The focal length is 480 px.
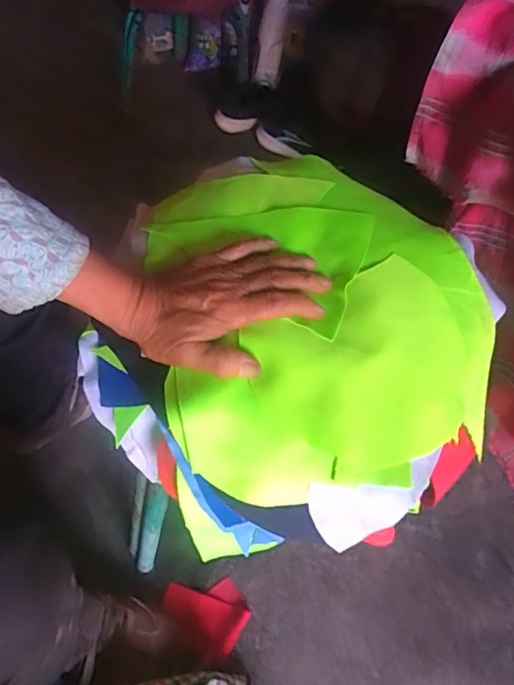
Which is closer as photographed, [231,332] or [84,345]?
[231,332]

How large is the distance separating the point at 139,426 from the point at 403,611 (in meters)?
0.516

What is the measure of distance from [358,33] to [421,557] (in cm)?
95.4

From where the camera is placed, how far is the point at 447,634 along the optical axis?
709mm

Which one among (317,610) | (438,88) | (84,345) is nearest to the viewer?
(84,345)

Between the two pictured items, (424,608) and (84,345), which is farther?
(424,608)

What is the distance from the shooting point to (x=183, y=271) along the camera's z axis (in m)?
0.388

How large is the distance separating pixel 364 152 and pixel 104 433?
0.835 m

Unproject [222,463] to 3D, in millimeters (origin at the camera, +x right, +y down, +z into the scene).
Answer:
(-25, 84, 352)

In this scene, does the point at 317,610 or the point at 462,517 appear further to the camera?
the point at 462,517

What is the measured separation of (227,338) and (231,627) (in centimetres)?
47.8

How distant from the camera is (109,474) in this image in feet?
2.457

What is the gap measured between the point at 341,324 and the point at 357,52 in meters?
0.863

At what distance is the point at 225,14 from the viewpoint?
1044mm

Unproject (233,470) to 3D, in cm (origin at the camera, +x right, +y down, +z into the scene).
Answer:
(-1.8, 8.9, 35.2)

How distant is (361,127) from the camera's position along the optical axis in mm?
1084

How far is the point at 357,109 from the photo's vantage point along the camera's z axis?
3.509ft

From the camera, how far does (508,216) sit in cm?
59.9

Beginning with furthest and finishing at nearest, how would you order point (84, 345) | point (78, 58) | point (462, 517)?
point (78, 58), point (462, 517), point (84, 345)

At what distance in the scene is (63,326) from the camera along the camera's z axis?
1.846 feet

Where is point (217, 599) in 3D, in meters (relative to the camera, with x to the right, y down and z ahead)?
(-0.056, 0.342, 0.689)

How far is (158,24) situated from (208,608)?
1325 mm

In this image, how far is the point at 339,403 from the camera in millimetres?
351
